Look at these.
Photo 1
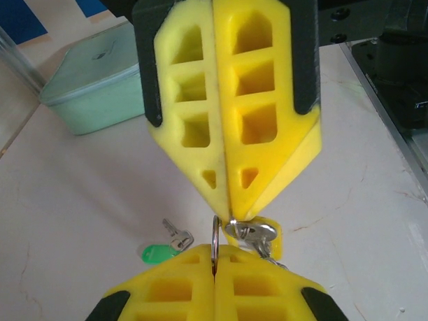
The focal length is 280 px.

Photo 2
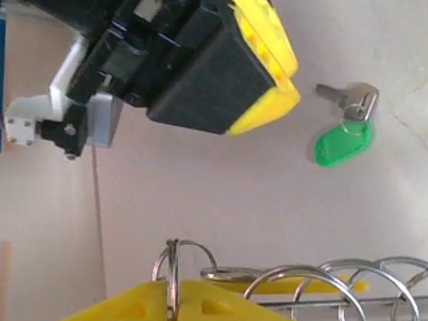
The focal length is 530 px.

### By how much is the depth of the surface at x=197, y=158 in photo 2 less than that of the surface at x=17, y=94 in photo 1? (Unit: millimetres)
202 mm.

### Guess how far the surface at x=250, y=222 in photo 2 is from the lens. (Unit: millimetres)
412 mm.

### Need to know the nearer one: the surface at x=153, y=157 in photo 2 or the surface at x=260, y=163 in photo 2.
The surface at x=260, y=163 in photo 2.

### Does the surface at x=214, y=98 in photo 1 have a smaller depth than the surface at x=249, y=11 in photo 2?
Yes.

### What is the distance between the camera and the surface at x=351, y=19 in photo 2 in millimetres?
336 mm.

